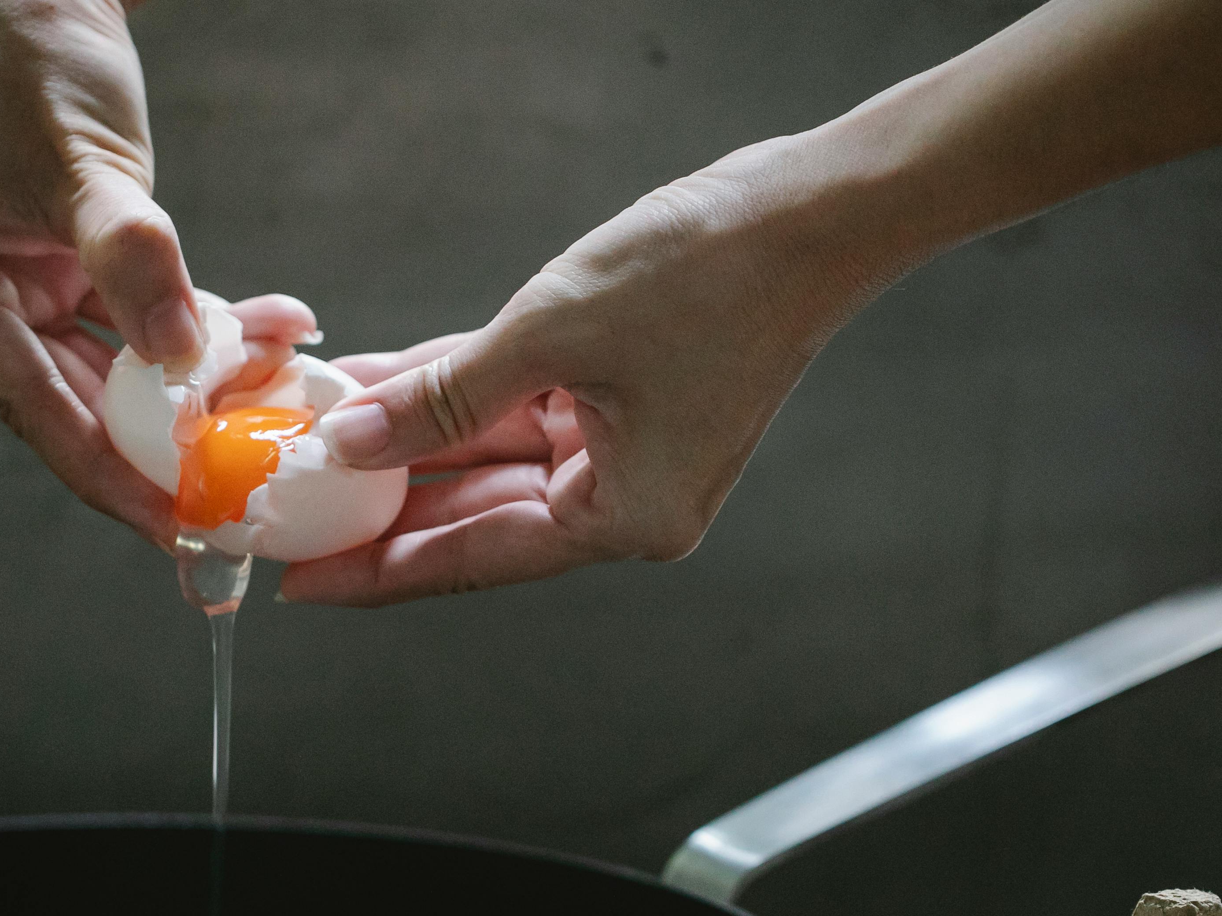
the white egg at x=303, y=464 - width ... 0.043 meters.
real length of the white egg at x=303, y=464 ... 0.065 meters.
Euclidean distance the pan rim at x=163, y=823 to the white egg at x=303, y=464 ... 0.110 meters.
